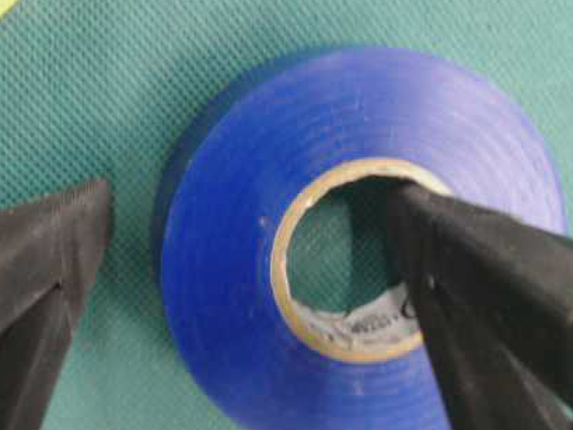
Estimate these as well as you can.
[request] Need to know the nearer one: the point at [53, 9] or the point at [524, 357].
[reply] point at [524, 357]
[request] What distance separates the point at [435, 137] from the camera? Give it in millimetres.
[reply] 155
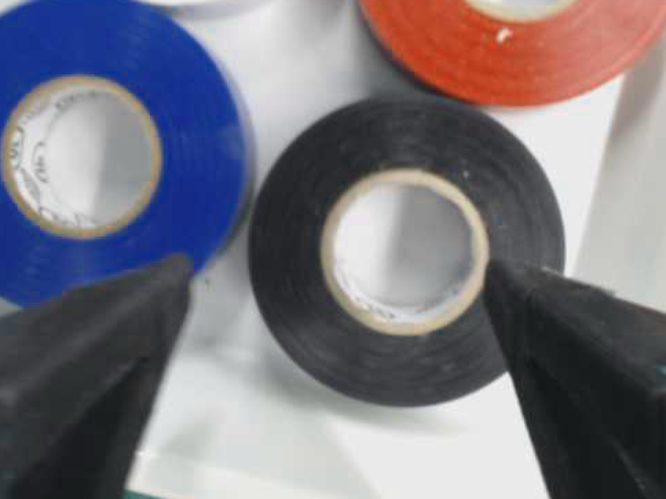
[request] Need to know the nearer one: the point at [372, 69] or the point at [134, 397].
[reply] point at [134, 397]
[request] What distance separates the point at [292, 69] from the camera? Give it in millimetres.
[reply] 213
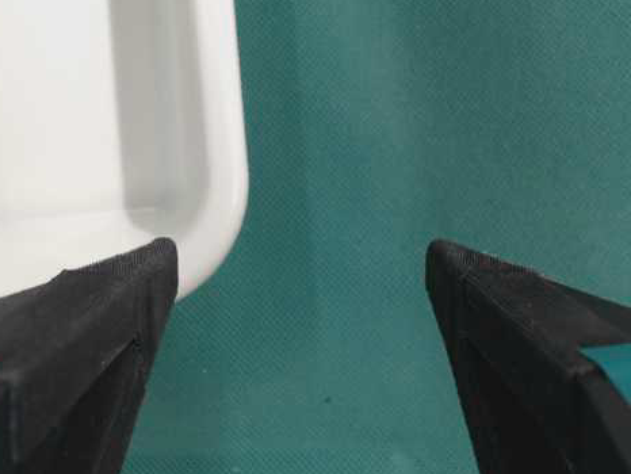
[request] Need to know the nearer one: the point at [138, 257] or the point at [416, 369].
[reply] point at [138, 257]
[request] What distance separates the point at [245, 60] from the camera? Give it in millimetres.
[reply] 243
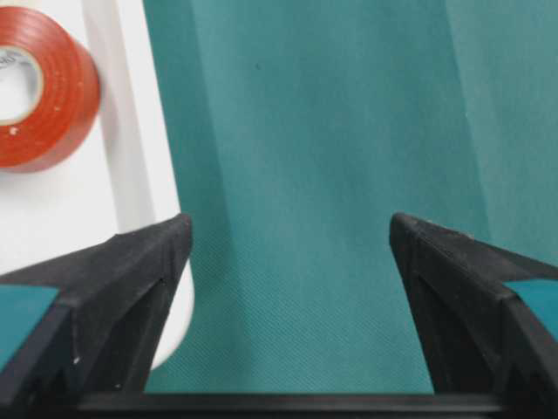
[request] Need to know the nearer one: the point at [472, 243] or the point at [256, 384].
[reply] point at [472, 243]
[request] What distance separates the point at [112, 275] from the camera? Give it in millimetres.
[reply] 112
